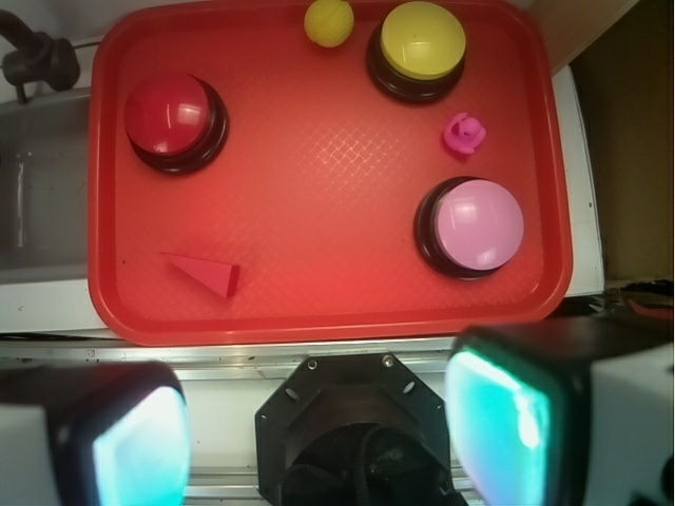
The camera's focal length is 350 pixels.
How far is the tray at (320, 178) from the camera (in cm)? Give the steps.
True size ≈ 40.5 cm
Opposite edges: (89, 175), (561, 164)
Size in pixels = √((561 − 89)² + (175 − 164)²) = 472 px
Distance = focal length × true size ÷ size in pixels = 350 × 40.5 ÷ 472 = 30.0 cm
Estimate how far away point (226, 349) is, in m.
0.283
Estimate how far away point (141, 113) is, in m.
0.266
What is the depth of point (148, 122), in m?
0.266
